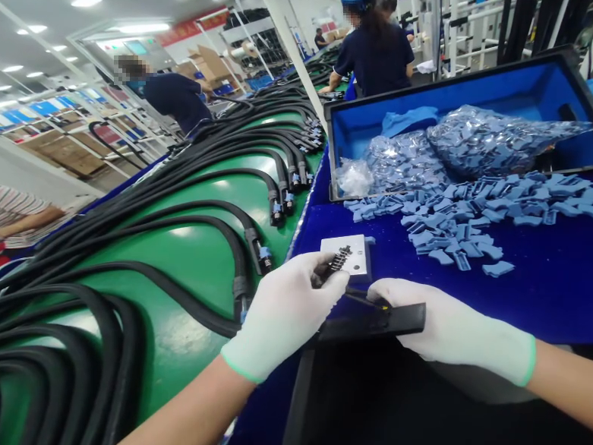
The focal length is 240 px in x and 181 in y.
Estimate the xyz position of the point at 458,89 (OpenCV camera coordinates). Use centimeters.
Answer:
(46.0, -50.8, 58.8)

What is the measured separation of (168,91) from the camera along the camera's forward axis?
2.03m

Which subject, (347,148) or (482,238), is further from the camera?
(347,148)

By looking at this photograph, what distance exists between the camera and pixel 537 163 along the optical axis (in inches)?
19.48

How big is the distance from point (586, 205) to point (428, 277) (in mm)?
331

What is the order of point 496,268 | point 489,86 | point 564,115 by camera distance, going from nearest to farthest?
1. point 496,268
2. point 564,115
3. point 489,86

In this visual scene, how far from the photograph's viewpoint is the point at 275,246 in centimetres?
68.2

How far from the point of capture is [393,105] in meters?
0.67

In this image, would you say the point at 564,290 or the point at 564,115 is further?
the point at 564,115

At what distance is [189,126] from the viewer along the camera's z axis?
234.2cm

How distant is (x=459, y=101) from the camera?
0.61 m

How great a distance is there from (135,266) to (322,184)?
0.67m

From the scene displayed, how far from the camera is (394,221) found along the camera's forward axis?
0.49 meters

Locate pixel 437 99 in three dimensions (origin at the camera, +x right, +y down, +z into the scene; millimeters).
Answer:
(411, -484, 620)

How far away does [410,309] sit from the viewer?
225 mm

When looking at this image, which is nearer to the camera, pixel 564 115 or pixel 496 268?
pixel 496 268

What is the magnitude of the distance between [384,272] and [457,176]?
1.487 ft

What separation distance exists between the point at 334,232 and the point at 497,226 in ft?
1.09

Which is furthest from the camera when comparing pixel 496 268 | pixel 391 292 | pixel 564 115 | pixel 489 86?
pixel 489 86

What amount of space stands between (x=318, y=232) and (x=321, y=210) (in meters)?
0.09

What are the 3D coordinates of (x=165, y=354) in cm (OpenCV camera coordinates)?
(-26.0, 35.7, 57.0)

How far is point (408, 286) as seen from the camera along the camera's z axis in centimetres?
26.3

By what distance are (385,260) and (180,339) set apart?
1.597ft
